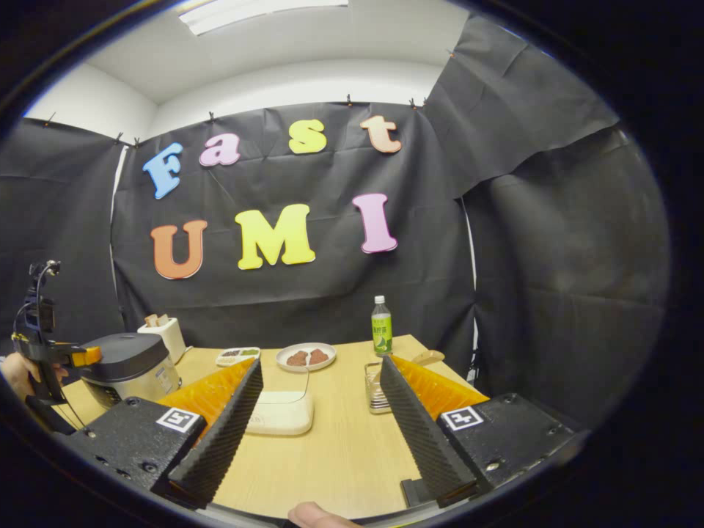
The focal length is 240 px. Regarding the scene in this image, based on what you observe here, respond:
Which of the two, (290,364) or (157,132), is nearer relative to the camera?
(290,364)

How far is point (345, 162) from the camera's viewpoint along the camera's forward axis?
1.058m

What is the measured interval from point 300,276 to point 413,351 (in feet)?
1.932

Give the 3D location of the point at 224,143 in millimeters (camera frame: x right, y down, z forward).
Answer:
(-631, -732, 947)

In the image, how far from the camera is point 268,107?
991 mm

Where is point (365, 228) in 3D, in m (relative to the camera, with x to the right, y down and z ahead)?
(0.063, -0.177, 1.030)

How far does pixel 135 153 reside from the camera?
0.806 meters

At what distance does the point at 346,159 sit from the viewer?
1058 millimetres

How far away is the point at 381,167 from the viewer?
1076 millimetres

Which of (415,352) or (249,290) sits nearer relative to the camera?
(415,352)

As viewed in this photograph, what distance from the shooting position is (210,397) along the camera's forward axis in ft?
0.257

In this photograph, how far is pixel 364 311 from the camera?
1024 mm

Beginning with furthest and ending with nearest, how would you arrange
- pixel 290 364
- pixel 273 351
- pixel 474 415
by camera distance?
1. pixel 273 351
2. pixel 290 364
3. pixel 474 415

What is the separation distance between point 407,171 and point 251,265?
89.4 centimetres

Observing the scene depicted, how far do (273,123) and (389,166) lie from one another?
2.192 ft

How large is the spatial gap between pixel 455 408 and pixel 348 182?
1096 millimetres

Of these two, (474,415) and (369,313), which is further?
(369,313)

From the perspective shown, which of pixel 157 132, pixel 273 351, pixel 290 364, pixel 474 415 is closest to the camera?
pixel 474 415

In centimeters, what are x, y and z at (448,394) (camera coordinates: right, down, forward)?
(5.0, 6.9, 9.1)

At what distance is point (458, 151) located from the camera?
0.900m

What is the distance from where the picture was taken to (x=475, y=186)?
86.5 centimetres

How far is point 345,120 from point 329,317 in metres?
1.171

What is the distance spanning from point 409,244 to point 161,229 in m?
1.202
